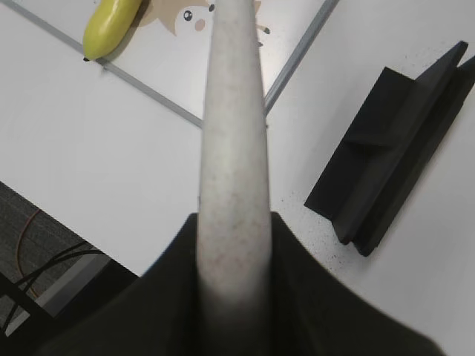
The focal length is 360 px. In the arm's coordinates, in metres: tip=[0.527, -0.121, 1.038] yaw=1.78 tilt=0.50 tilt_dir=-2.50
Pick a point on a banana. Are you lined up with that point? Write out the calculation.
Banana: at (107, 26)
Spot straight below the gripper: (235, 240)
Offset right in the picture: about -0.179 m
Offset up in the picture: about 0.174 m
Picture right, in the arm's axes = (cos(yaw), sin(yaw)) = (cos(1.78), sin(1.78)) = (-0.208, 0.978)
Picture up, in the arm's axes = (-sin(yaw), cos(yaw)) = (-0.978, -0.208)
Move = offset right * picture right + offset up * picture up = -0.179 * (-0.208, 0.978) + 0.174 * (-0.978, -0.208) = (-0.133, -0.211) m
Target = tip + move = (0.527, -0.121) + (-0.133, -0.211) = (0.394, -0.332) m
Length of the move = sqrt((-0.133)^2 + (-0.211)^2) = 0.249 m
Lined up (within 0.02 m)? 0.249 >= 0.02, so no
